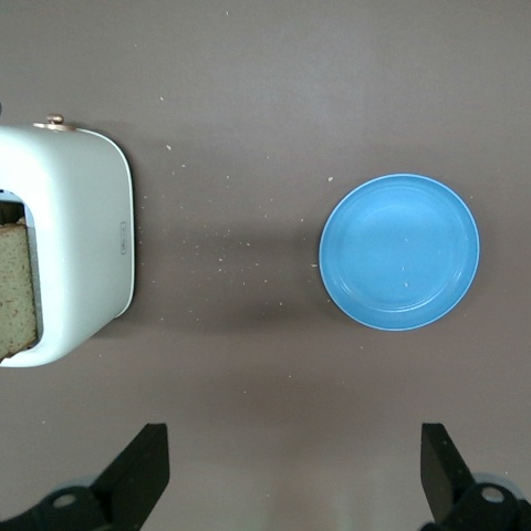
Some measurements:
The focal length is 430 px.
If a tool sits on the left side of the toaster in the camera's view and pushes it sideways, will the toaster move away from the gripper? no
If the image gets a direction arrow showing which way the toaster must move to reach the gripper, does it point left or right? right
